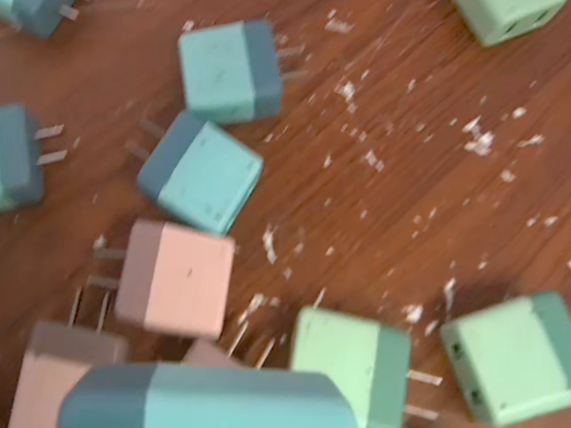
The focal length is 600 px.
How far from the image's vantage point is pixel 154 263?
0.824 feet

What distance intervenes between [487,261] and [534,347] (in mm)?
46

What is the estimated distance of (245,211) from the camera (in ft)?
0.95

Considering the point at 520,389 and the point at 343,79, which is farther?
the point at 343,79

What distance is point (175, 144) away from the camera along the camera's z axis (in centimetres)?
26.7

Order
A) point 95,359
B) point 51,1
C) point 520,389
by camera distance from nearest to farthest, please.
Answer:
point 95,359 < point 520,389 < point 51,1

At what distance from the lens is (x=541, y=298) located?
272 mm

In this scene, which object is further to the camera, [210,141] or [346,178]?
[346,178]

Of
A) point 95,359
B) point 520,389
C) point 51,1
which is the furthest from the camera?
point 51,1

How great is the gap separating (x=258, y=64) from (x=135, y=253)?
102mm

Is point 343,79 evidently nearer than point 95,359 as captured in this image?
No

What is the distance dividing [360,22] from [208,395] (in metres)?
0.28

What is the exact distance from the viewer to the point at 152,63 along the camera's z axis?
0.30 metres

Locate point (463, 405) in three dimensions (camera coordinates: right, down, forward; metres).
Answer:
(0.073, 0.074, 0.283)

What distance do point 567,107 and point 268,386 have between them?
0.29 meters

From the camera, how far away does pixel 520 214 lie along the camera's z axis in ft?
1.02

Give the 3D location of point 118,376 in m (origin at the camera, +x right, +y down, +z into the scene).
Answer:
(-0.025, 0.022, 0.087)

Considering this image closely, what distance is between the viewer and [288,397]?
88 mm

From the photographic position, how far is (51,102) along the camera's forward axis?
291 millimetres

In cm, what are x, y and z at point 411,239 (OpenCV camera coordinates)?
(5.7, 1.0, 29.9)

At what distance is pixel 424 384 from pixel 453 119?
0.398ft

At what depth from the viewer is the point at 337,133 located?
308mm

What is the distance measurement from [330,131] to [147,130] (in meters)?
0.09
